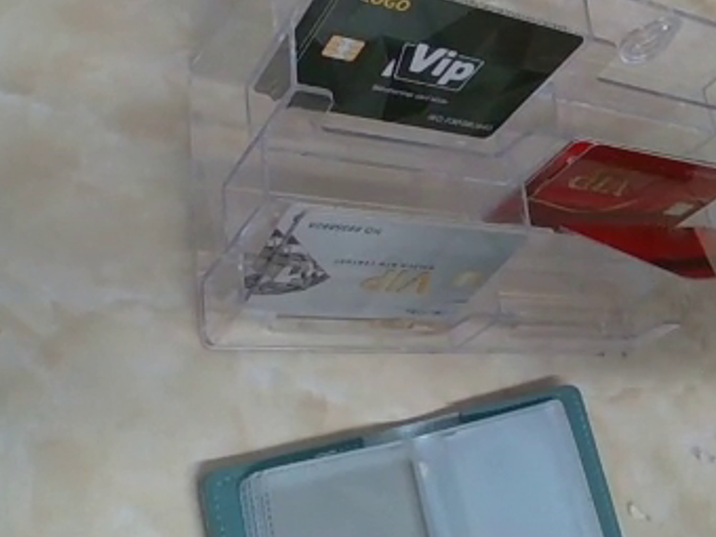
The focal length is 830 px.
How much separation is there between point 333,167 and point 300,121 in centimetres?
2.9

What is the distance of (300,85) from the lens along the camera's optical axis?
0.793 feet

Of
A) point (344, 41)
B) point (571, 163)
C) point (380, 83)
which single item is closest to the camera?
point (344, 41)

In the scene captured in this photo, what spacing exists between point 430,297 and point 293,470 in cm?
8.0

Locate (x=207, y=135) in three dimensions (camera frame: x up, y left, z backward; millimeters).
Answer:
(47, 53, -289)

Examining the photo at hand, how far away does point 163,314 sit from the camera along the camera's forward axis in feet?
0.856

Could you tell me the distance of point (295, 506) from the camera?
0.841ft

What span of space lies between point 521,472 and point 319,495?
0.081 metres

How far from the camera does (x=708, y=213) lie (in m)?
0.431

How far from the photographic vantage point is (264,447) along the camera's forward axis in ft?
0.874

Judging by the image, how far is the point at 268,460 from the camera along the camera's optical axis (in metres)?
0.259

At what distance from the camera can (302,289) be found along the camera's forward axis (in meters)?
0.268

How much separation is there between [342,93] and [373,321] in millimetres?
89

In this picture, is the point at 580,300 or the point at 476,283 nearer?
the point at 476,283

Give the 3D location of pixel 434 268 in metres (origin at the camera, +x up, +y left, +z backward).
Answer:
(0.000, -0.026, -0.282)

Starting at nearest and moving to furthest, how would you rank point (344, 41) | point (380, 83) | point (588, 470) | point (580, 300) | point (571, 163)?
point (344, 41), point (380, 83), point (571, 163), point (588, 470), point (580, 300)

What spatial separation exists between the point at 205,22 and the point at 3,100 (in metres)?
0.083

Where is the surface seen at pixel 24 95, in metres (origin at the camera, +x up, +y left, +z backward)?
(0.055, 0.107, -0.258)

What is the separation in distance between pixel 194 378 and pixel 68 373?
0.039 m

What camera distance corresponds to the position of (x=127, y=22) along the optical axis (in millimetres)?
285

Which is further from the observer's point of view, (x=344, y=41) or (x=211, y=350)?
(x=211, y=350)

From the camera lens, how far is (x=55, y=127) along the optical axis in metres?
0.260

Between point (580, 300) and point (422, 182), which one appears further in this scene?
point (580, 300)
